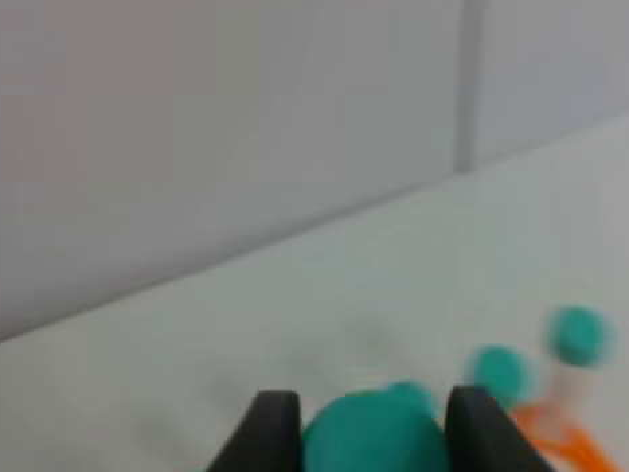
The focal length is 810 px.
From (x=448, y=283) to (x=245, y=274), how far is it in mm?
114

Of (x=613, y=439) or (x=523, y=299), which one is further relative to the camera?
(x=523, y=299)

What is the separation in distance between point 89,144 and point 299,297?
135 millimetres

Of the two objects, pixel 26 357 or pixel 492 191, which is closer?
pixel 26 357

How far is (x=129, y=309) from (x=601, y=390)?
0.812ft

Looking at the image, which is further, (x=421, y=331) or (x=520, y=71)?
(x=520, y=71)

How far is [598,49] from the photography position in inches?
20.61

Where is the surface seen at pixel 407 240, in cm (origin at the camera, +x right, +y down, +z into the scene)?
(5.5, 0.2, 47.8)

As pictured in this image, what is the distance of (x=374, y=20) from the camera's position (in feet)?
1.41

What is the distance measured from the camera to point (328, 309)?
439 millimetres

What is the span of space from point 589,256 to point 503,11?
0.15 m

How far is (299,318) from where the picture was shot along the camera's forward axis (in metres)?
0.43

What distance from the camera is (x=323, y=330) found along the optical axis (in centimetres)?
42.9

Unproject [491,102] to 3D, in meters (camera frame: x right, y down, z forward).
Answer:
(0.110, -0.083, 0.504)

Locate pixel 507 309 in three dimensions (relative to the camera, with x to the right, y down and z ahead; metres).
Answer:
(0.105, 0.040, 0.437)

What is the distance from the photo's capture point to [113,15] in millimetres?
365

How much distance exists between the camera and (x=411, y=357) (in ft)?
1.36

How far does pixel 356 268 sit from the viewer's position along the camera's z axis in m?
0.46

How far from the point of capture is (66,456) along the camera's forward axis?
0.38 metres

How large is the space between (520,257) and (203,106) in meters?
0.20

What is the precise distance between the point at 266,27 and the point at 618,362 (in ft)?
0.80
